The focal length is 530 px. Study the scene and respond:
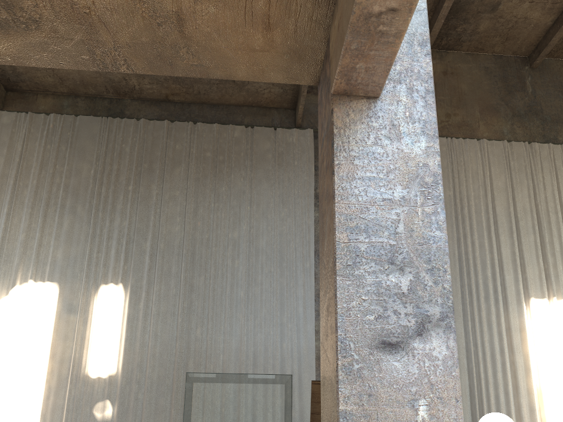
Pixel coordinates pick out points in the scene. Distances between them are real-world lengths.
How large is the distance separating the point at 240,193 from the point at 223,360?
157 inches

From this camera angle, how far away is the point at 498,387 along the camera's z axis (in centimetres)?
1117

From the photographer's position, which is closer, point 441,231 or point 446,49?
point 441,231

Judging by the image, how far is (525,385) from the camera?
37.0ft

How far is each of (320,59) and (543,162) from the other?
1157cm

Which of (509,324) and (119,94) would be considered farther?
(119,94)

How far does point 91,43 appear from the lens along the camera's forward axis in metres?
4.05

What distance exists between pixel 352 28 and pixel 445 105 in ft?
39.8

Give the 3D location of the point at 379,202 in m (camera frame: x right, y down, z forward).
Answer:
(0.62, -0.05, 3.35)

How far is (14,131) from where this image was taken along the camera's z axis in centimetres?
1294

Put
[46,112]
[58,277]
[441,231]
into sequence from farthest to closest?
1. [46,112]
2. [58,277]
3. [441,231]

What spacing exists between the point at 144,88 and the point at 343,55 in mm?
10889

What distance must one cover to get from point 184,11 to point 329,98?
1136 mm

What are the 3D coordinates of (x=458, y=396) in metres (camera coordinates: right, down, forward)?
(1.01, 1.05, 2.87)

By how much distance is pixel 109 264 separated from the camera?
11727mm

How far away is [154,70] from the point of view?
4.30m

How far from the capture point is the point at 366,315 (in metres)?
3.03

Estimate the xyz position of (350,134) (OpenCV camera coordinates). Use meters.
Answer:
(0.45, -0.49, 3.55)

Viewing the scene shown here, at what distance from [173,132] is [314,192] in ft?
12.3

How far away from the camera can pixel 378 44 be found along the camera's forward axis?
324cm

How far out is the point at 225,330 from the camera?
37.0 ft

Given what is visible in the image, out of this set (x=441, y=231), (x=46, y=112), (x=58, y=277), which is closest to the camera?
(x=441, y=231)

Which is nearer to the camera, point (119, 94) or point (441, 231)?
point (441, 231)
